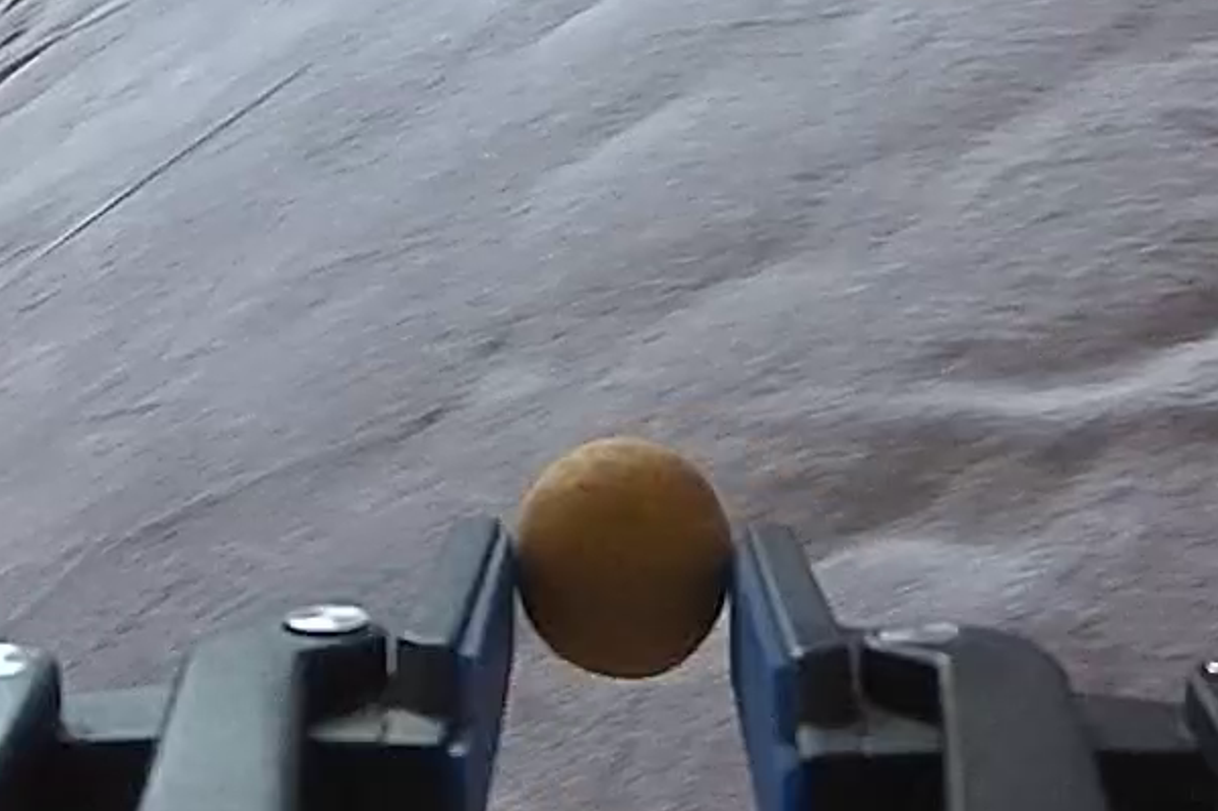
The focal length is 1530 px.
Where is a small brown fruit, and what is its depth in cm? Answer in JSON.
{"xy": [621, 557], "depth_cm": 13.8}
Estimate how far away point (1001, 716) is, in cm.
8.7
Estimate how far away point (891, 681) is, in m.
0.10
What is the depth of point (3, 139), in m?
0.97
